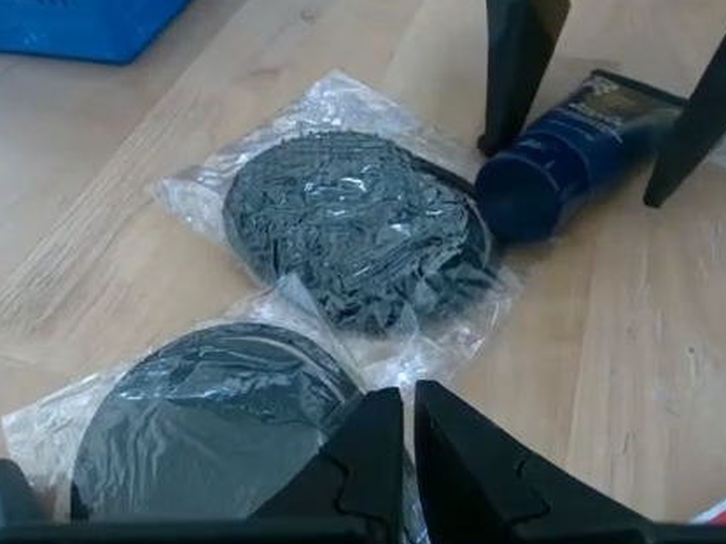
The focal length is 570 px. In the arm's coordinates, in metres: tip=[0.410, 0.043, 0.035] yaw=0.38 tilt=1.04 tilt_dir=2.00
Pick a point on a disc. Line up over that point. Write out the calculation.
Disc: pixel (350, 216)
Going straight down, the gripper lands at: (403, 479)
Offset right in the image ~ -0.013 m
Offset up in the image ~ 0.087 m
Image right, in the arm's axes = (cos(yaw), sin(yaw)) = (cos(0.38), sin(0.38)) = (0.929, 0.371)
Image up, in the arm's axes = (-sin(yaw), cos(yaw)) = (-0.371, 0.929)
Move = offset right * image right + offset up * image up = -0.013 * (0.929, 0.371) + 0.087 * (-0.371, 0.929) = (-0.044, 0.076) m
Goal = tip + move = (0.410, 0.043) + (-0.044, 0.076) = (0.366, 0.119) m
Distance to move = sqrt((-0.044)**2 + 0.076**2) = 0.088 m
Lined up before the move (within 0.02 m)? 0.088 >= 0.02, so no
